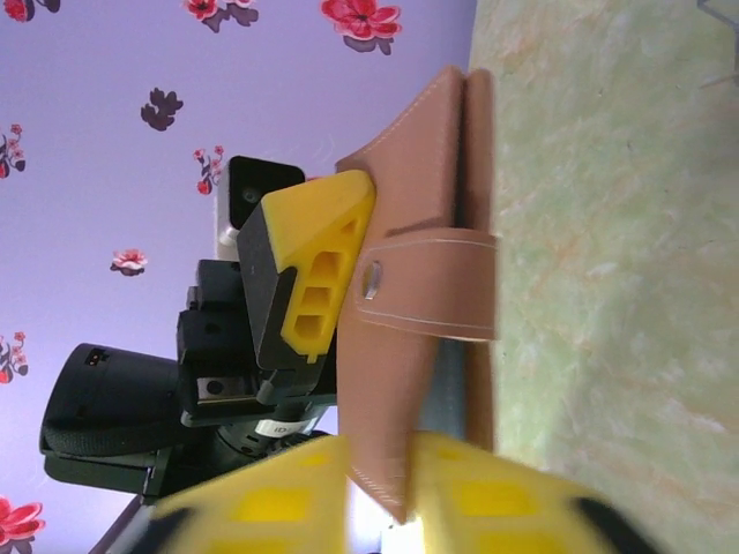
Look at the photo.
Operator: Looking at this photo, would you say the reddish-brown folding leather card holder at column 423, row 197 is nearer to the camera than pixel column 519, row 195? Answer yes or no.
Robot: Yes
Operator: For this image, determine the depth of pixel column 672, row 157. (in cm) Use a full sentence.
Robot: Relative to the camera, pixel column 672, row 157 sits at a depth of 28.2 centimetres.
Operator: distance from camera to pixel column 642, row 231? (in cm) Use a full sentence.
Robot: From where the picture was taken, pixel column 642, row 231 is about 29.8 centimetres away.
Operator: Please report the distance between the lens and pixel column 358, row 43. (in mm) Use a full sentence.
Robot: The estimated depth of pixel column 358, row 43 from the camera is 654 millimetres.
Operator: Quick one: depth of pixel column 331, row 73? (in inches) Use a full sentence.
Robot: The range from the camera to pixel column 331, row 73 is 25.5 inches.
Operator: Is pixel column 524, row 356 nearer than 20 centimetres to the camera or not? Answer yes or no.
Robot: No
